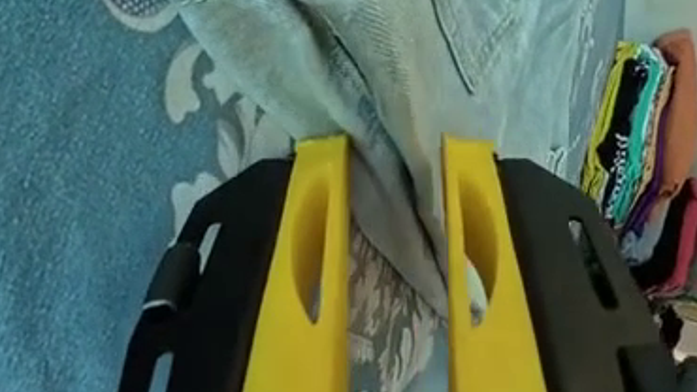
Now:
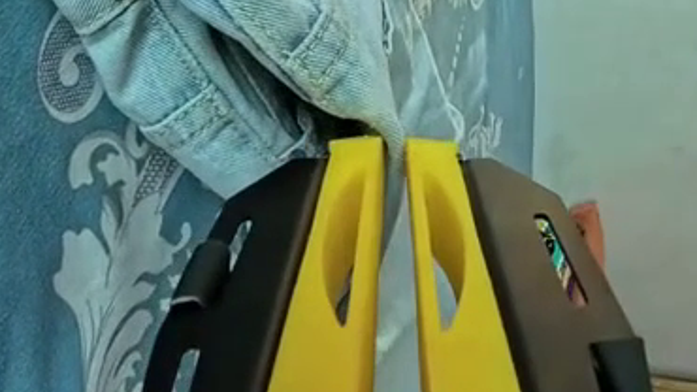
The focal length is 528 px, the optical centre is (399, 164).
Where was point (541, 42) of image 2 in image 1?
out of view
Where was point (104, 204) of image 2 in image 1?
[220, 132]
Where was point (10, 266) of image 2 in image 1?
[105, 261]
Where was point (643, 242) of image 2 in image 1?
out of view
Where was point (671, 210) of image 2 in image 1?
out of view
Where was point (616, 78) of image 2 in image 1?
out of view
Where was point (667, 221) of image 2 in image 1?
out of view
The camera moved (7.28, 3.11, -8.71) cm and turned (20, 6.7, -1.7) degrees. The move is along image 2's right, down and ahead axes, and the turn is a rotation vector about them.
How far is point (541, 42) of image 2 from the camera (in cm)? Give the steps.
Same point in image 1: out of view, so can't triangulate
Depth ≈ 145.0 cm
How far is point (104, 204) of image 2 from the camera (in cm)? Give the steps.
Same point in image 1: (220, 132)
Lens distortion: too large to triangulate
Depth ≈ 27.3 cm
